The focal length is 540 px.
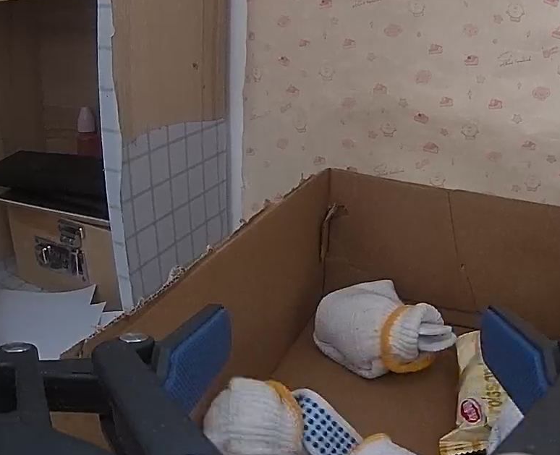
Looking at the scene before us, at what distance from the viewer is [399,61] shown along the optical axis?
13.62 inches

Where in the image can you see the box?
(507,226)

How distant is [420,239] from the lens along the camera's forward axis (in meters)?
0.383

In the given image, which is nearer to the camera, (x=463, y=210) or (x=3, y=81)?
(x=463, y=210)

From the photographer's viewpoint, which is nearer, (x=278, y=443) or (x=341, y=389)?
(x=278, y=443)

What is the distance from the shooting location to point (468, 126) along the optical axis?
34.1 centimetres

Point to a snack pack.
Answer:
(471, 398)

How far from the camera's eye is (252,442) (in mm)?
236

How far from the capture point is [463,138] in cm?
34.8

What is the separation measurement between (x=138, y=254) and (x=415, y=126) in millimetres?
205

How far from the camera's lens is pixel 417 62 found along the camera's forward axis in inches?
13.43

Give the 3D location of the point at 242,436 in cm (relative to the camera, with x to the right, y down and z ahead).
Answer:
(-1.9, 9.7, 23.9)

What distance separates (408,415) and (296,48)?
262 mm

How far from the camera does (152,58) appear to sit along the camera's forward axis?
1.049ft

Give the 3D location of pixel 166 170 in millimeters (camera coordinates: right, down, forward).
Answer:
(-77, -37, 359)

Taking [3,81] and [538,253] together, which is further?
[3,81]

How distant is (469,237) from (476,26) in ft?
0.485

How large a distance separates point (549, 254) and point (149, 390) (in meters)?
0.337

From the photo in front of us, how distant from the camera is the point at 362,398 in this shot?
1.101 feet
